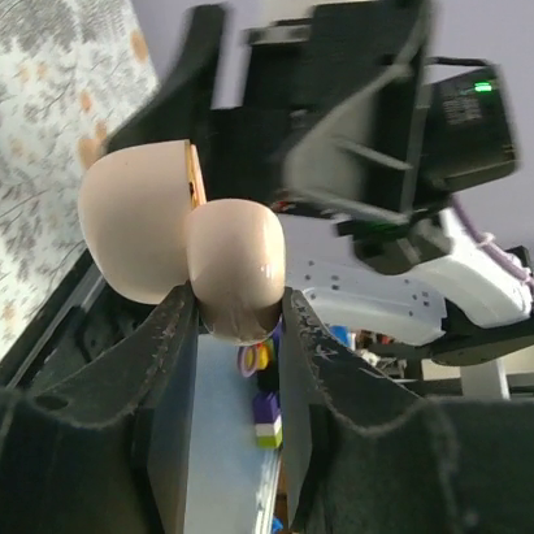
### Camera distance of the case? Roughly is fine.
About 5 inches

